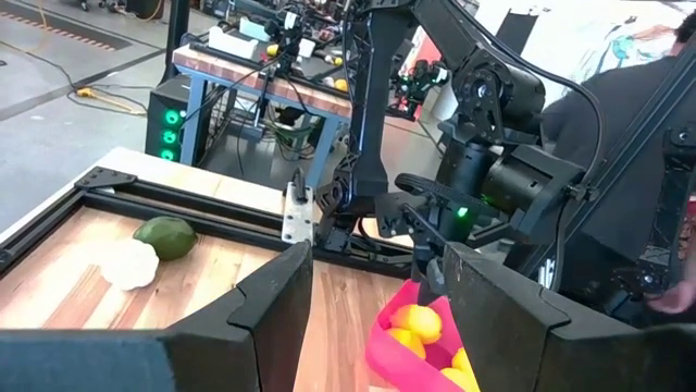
Question: If a divider is placed between the green fruit near (165, 232) and the lemon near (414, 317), on which side of it in the image does the lemon end up, right or left?
A. right
B. left
Answer: A

Question: If you cut the photo vertically between the lemon and the green fruit near (165, 232), would the green fruit near (165, 232) be on the right-hand piece?
A. yes
B. no
Answer: B

